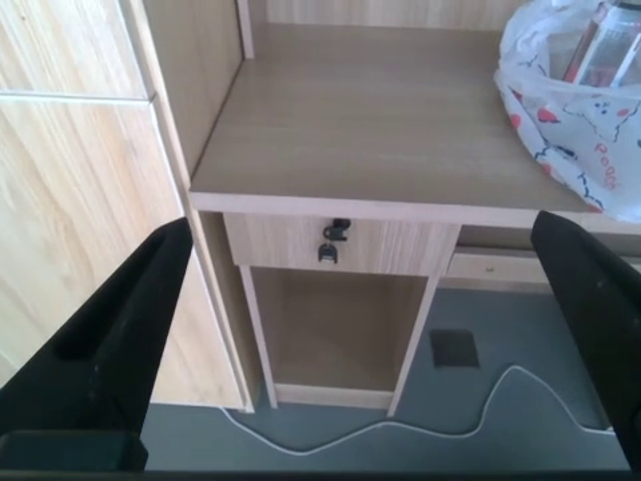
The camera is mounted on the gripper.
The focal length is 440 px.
<question>From this vantage point, how far off is the drawer at <345, 247>? Reply in plain English.</question>
<answer>Looking through the camera, the drawer at <345, 247> is about 56.0 cm away.</answer>
<question>What's the spatial distance between the drawer at <345, 247> and the point at <95, 174>? Reply in plain English.</question>
<answer>The 3D distance between the drawer at <345, 247> and the point at <95, 174> comes to 30.2 cm.</answer>
<question>Give me the range from the camera to the point at <30, 303>. Reply in plain English.</question>
<answer>In camera coordinates, the point at <30, 303> has a depth of 69.6 cm.</answer>
<question>Between the point at <355, 27> and the point at <369, 368>, what's closest to the camera? Reply in plain English.</question>
<answer>Between the point at <355, 27> and the point at <369, 368>, the one that comes first in depth is the point at <355, 27>.</answer>
<question>When you look at this photo, can you tell me which of the two, the point at <95, 174> or the point at <502, 70>, is positioned farther away from the camera that took it? Reply in plain English.</question>
<answer>Looking at the point at <95, 174> and the point at <502, 70>, the one further back is the point at <502, 70>.</answer>
<question>Say the depth of the point at <245, 198>. Reply in plain English.</question>
<answer>Seen from the camera, the point at <245, 198> lies at a depth of 49.9 cm.</answer>
<question>Could you estimate how far the point at <202, 425> is from the camera? Reply in plain English.</question>
<answer>From where the picture was taken, the point at <202, 425> is about 98.4 cm away.</answer>
